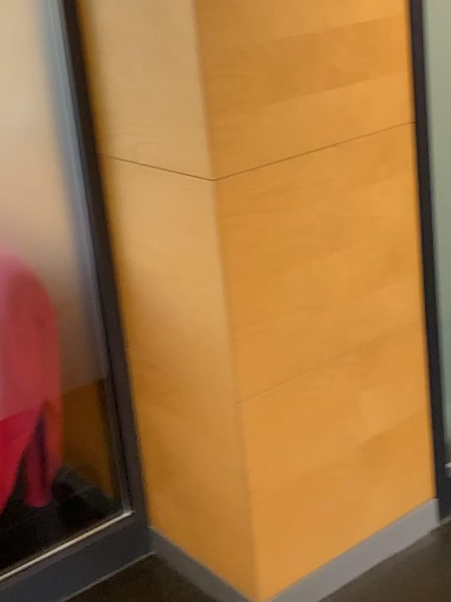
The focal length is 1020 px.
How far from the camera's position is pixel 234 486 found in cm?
229

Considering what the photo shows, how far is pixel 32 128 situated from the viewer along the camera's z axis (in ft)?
7.58

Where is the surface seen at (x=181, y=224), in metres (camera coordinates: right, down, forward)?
(-0.09, -0.16, 2.10)

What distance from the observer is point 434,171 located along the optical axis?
2.68 meters

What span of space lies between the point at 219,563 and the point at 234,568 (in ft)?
0.13

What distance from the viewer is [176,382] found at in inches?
90.8

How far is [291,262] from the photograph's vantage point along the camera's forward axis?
225 cm

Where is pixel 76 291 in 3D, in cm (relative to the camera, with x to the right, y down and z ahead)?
(-37, -3, 250)

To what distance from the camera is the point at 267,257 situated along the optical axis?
7.24ft

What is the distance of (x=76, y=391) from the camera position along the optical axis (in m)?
2.76

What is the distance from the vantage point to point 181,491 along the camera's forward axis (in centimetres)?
245

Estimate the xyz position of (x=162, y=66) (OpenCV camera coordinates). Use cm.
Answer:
(-13, -47, 200)

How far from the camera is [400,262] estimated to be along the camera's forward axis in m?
2.49
